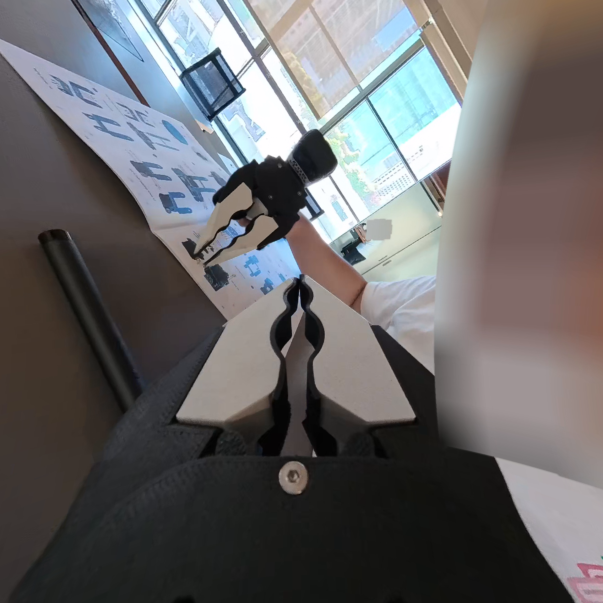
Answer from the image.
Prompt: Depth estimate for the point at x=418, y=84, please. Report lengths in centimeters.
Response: about 278.1 cm

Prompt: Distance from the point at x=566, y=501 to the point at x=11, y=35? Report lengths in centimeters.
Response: about 61.7 cm

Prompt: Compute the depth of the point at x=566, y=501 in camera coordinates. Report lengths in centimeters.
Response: about 18.1 cm

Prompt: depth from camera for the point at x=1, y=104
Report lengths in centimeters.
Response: about 19.6 cm

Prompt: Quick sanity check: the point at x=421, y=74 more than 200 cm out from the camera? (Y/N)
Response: Y

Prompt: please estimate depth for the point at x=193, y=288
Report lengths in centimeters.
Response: about 26.7 cm

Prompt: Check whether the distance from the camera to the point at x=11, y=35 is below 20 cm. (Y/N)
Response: N

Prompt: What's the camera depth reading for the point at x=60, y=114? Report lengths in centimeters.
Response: about 23.5 cm

